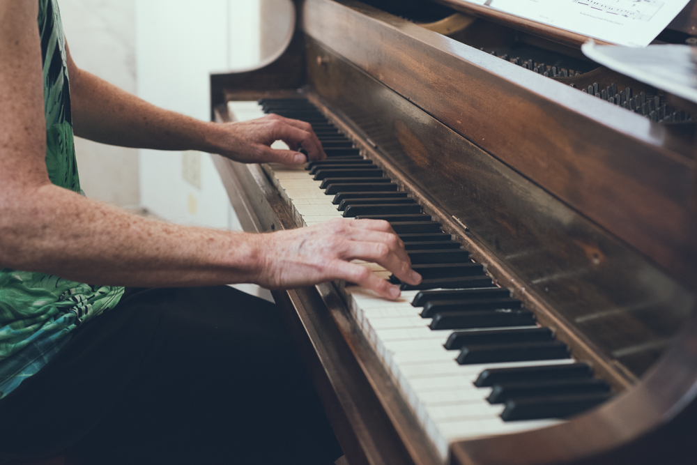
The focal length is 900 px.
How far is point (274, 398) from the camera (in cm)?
94.5
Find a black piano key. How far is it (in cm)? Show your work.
Position in the image: (533, 373)
Opposite edges: (475, 381), (592, 369)
Size in pixels = √((592 − 475)² + (381 − 369)²) = 118 px
Real size ≈ 8.5 cm
Distance from the camera = focal length × real size ÷ size in pixels = 900 × 8.5 ÷ 118 = 64.8 cm
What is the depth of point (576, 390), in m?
0.641
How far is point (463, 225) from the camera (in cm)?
85.3
